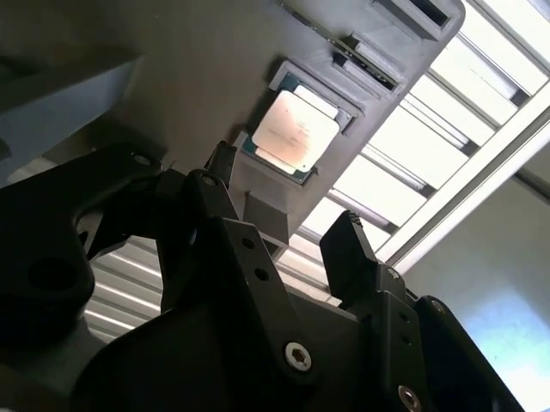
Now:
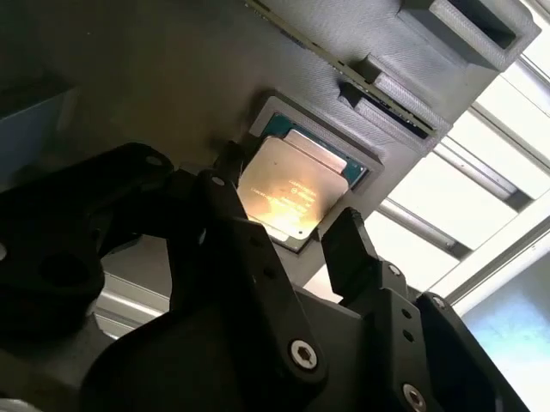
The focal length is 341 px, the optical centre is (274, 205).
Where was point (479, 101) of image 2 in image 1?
[434, 68]
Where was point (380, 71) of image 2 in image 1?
[359, 41]
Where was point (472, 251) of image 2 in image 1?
[436, 190]
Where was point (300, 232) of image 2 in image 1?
[304, 165]
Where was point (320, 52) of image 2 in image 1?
[319, 29]
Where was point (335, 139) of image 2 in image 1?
[330, 93]
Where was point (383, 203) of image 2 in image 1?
[365, 149]
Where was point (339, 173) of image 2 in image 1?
[333, 119]
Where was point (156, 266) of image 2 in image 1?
hidden
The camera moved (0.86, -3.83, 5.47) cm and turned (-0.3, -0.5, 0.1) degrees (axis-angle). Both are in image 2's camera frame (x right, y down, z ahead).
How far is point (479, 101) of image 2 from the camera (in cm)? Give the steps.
Match in image 1: (434, 68)
Lens distortion: small
Without the rotation = (434, 68) rotated by (0.3, 0.5, -0.1) degrees = (438, 65)
Parallax in x = 438 - 479 = -41 px
Pixels from centre = 438 - 274 = 164 px
Depth = (focal length * move right - pixels from centre * move ahead) / parallax = (341 * 0.86 - 164 * 5.47) / (-41) = (293.26 - 897.08) / (-41) = -603.82 / (-41) = 14.7 cm
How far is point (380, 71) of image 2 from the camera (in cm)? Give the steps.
Match in image 1: (359, 41)
Lens distortion: small
Without the rotation = (359, 41) rotated by (0.3, 0.5, -0.1) degrees = (362, 38)
Parallax in y = 38 - 71 = -33 px
Pixels from centre = 38 - 205 = -167 px
Depth = (focal length * move down - pixels from centre * move ahead) / parallax = (341 * (-3.83) - (-167) * 5.47) / (-33) = (-1306.03 - (-913.49)) / (-33) = -392.54 / (-33) = 11.9 cm
